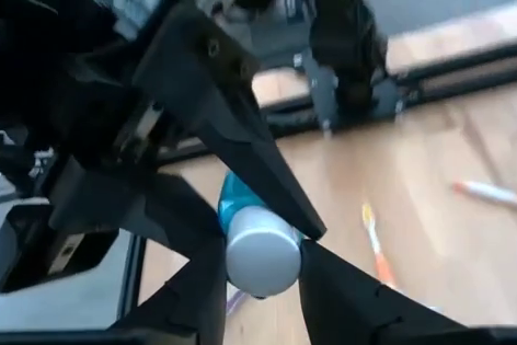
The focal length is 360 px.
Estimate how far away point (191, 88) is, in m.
0.126
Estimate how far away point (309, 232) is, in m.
0.123
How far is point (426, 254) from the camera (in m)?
0.410
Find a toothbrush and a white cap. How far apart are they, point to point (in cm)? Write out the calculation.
Toothbrush: at (485, 191), depth ~ 43.4 cm
White cap: at (263, 256), depth ~ 9.8 cm
Difference in the image plane ~ 30.5 cm
Depth difference = 43.4 - 9.8 = 33.6 cm
Total distance = sqrt(difference in the image plane**2 + depth difference**2) = sqrt(30.5**2 + 33.6**2) = 45.4 cm
